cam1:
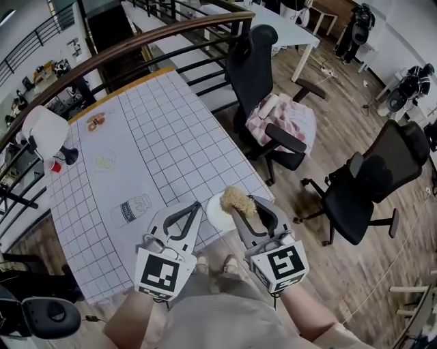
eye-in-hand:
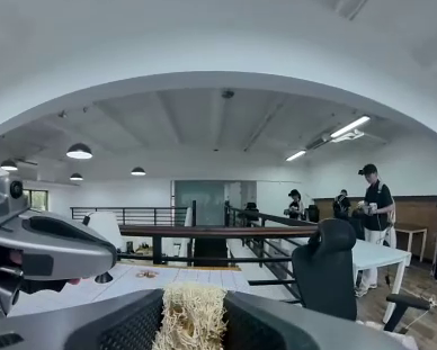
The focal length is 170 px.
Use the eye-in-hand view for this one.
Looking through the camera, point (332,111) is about 3.78 metres away.
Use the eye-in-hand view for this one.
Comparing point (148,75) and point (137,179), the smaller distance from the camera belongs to point (148,75).
